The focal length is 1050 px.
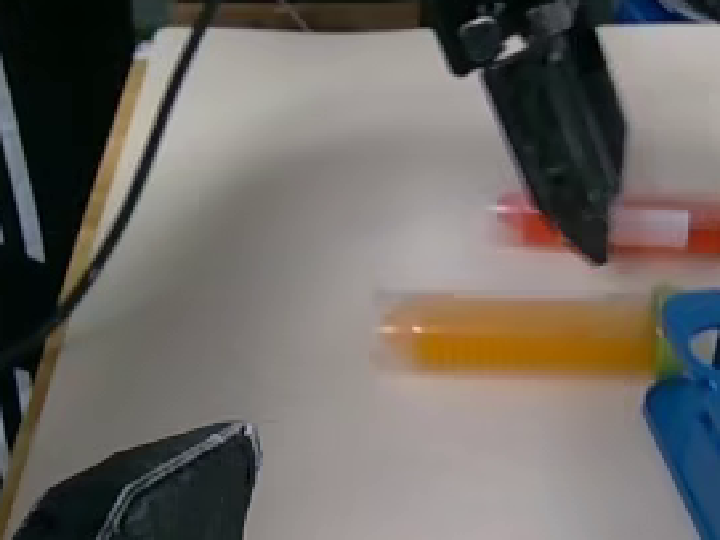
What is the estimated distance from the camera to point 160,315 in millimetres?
424

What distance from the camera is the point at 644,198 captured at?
0.443m

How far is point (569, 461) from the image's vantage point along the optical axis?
1.125ft

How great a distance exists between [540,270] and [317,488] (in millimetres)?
152

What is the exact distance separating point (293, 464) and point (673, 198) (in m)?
0.206

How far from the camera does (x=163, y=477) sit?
81 mm

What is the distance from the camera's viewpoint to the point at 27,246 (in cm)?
91.3

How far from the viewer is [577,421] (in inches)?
14.13

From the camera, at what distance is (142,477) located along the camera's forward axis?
3.13 inches

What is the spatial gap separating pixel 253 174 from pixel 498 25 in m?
0.198

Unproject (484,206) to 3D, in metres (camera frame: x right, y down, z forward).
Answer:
(0.058, -0.029, 0.488)

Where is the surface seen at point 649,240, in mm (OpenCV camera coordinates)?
(122, -13, 436)

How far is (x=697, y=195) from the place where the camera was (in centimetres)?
44.8

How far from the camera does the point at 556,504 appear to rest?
0.326 meters

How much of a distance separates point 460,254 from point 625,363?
0.104 metres

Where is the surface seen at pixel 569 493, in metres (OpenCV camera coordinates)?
(0.067, 0.072, 0.329)

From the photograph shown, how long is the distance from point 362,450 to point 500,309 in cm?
7.3
